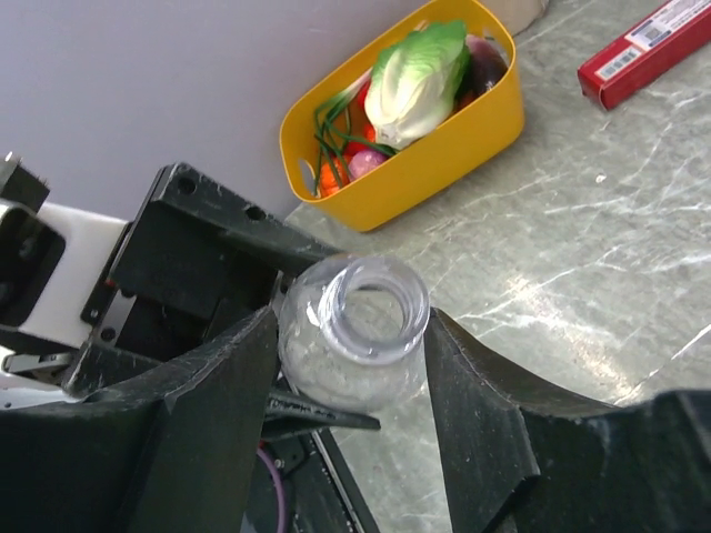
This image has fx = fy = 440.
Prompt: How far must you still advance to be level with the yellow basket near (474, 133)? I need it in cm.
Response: 35.9 centimeters

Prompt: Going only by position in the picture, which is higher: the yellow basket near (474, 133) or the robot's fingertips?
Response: The yellow basket near (474, 133)

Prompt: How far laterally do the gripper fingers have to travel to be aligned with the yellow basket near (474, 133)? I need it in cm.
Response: Right 13.1 centimeters

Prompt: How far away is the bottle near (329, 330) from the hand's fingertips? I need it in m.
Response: 0.009 meters

